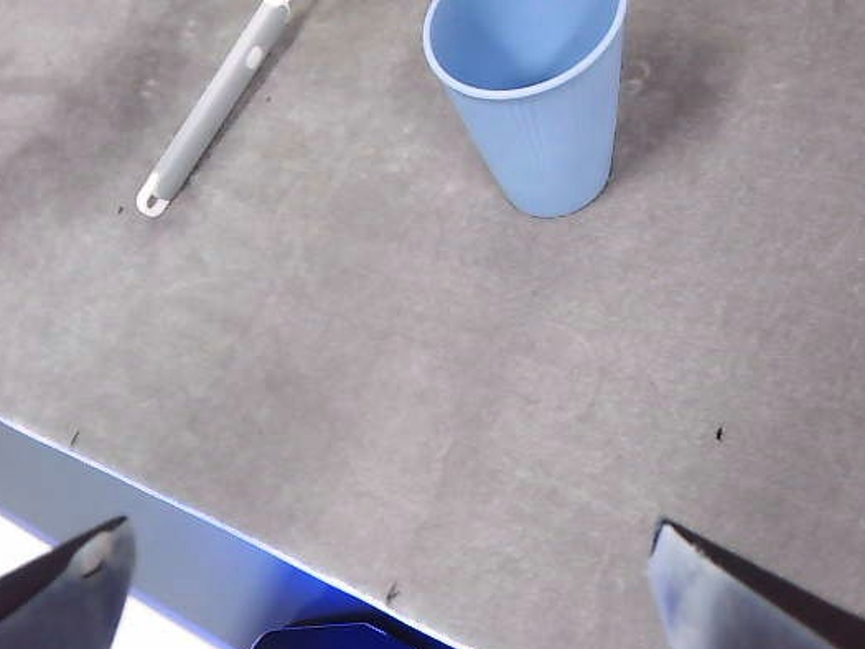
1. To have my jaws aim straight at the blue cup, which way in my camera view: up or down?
Up
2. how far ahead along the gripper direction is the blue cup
280 mm
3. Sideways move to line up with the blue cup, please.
64 mm right
